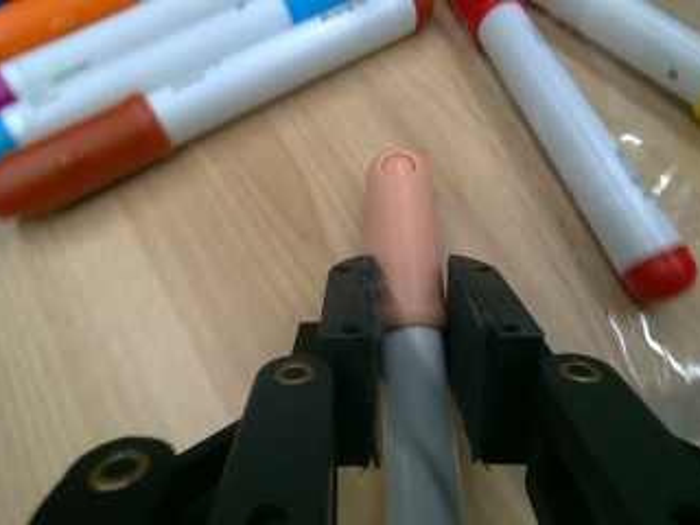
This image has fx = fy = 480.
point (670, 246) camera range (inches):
4
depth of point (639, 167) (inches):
5
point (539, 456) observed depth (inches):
3
